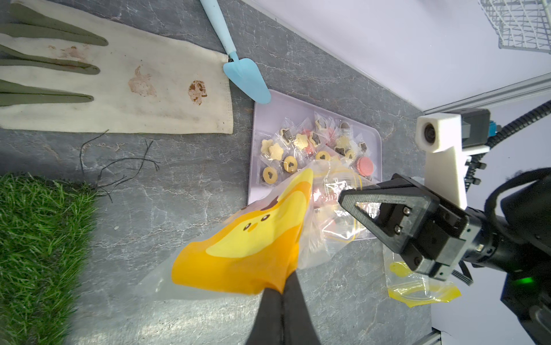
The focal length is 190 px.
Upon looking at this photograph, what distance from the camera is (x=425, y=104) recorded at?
0.694 metres

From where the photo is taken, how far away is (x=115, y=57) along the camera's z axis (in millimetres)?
250

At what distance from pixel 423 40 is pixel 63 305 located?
2.441 feet

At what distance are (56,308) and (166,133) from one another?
0.683 feet

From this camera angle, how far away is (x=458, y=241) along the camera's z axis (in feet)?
0.556

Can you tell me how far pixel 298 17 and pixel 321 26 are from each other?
56mm

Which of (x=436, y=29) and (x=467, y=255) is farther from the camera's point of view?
(x=436, y=29)

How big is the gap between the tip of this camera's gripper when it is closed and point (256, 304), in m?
0.287

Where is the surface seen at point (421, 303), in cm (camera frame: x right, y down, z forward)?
(33.6, 29.2, 45.3)

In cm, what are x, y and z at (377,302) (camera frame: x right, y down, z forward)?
(25.5, 31.5, 49.5)

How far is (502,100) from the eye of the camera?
589 mm

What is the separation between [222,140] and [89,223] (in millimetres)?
191

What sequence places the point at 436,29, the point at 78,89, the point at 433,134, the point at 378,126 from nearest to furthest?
the point at 433,134 → the point at 78,89 → the point at 436,29 → the point at 378,126

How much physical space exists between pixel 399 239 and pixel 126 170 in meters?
0.332

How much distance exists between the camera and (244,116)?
34.6cm

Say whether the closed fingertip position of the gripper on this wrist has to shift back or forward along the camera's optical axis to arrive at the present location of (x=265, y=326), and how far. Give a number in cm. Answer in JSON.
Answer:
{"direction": "back", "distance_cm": 3.3}

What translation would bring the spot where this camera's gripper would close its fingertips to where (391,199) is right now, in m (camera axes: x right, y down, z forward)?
(0.110, -0.024, 0.093)

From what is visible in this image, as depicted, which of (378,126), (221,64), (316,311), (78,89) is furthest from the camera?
(378,126)

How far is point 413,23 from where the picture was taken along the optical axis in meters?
0.417

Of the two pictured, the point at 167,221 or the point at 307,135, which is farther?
the point at 307,135

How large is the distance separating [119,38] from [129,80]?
53mm

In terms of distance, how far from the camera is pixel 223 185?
1.038 ft

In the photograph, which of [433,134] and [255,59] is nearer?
[433,134]

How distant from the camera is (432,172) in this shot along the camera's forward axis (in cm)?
20.0

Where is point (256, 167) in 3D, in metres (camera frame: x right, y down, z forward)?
(-0.037, -0.004, 0.342)

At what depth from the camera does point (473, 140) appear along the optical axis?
0.173m

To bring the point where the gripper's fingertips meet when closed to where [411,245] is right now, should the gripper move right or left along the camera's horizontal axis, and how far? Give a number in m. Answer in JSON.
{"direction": "right", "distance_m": 0.130}
